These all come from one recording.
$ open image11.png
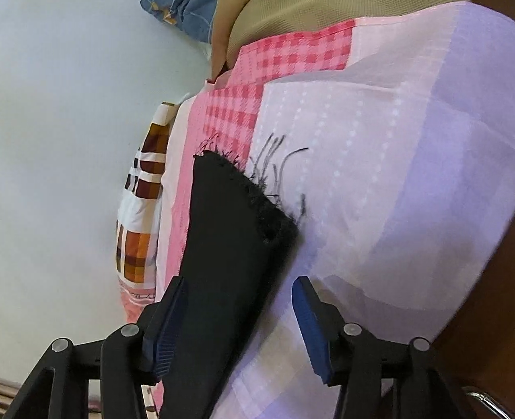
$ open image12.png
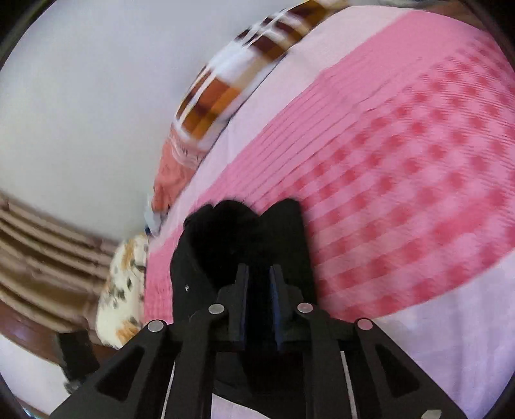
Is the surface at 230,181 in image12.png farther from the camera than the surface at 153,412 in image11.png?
nope

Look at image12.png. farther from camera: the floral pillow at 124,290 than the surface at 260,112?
yep

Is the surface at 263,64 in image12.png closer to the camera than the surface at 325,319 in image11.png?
nope

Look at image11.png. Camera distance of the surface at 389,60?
about 104 millimetres

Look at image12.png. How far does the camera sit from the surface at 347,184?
about 152 millimetres

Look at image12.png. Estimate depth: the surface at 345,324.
about 70 millimetres

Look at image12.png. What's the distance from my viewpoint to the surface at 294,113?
about 241 millimetres

